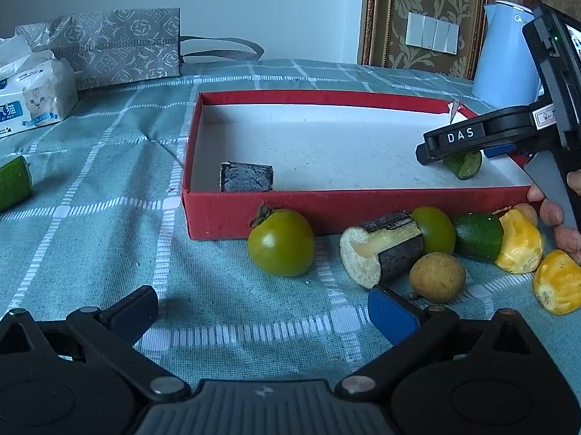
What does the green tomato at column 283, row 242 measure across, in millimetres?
34

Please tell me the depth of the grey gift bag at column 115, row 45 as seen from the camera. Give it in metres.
0.432

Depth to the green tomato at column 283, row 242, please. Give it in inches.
6.2

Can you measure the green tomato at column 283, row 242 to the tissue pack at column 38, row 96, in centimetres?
37.3

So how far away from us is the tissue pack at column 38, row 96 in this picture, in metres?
0.321

